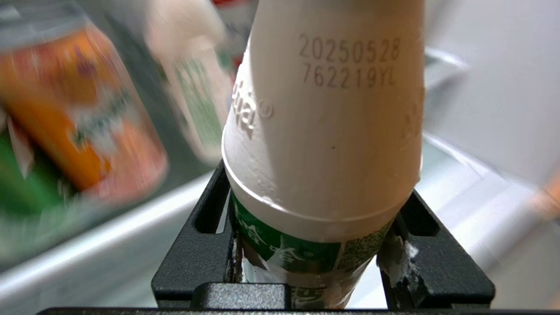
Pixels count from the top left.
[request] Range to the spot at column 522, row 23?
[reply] roughly 26.9 centimeters
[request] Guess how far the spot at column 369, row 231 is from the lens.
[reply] roughly 7.1 centimeters
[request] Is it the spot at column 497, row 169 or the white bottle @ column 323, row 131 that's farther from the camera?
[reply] the spot at column 497, row 169
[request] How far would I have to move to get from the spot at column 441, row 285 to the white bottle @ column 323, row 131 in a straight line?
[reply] roughly 4.5 centimeters
